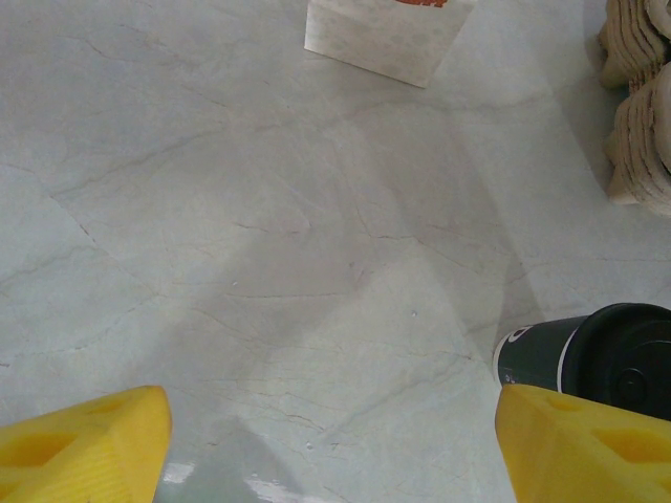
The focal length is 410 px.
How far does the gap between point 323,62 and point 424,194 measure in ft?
0.47

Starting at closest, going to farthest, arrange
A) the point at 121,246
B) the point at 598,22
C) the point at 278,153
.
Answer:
1. the point at 121,246
2. the point at 278,153
3. the point at 598,22

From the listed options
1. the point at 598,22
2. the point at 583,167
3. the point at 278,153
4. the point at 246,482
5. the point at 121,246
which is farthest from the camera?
the point at 598,22

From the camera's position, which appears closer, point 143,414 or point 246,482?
point 143,414

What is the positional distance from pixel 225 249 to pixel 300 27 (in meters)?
0.20

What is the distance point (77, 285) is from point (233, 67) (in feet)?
0.69

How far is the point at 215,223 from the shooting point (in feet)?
1.03

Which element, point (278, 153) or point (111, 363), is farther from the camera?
point (278, 153)

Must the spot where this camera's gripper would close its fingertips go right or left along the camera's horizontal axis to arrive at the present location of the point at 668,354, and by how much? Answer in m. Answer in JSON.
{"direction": "right", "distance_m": 0.168}

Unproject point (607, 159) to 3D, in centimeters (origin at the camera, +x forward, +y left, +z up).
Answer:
(36.1, -24.6, 8.3)

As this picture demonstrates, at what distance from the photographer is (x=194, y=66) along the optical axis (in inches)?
13.23

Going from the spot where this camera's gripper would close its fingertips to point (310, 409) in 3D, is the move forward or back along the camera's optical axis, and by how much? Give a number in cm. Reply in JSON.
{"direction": "forward", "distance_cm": 20.4}

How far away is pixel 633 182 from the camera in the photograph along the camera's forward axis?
0.30 meters

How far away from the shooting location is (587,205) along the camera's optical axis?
35.1cm

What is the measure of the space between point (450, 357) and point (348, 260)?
10.8 cm

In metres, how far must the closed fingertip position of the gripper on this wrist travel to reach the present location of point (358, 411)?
0.22

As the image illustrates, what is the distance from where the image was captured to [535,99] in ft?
1.20

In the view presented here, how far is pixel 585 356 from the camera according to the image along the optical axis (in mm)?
209

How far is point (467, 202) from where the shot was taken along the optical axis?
1.113ft

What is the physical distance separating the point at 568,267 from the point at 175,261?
314 mm

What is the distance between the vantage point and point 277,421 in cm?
29.3

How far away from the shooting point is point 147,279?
0.989 feet

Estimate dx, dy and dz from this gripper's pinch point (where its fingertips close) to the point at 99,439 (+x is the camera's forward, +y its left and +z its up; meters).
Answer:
(-0.025, 0.039, 0.004)

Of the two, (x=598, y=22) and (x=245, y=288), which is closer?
(x=245, y=288)

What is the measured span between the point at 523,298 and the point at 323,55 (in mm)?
262

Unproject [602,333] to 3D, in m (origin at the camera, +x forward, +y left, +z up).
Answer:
(0.211, -0.141, -0.042)

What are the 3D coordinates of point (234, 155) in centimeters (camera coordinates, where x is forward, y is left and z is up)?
(32.6, 7.5, 7.7)
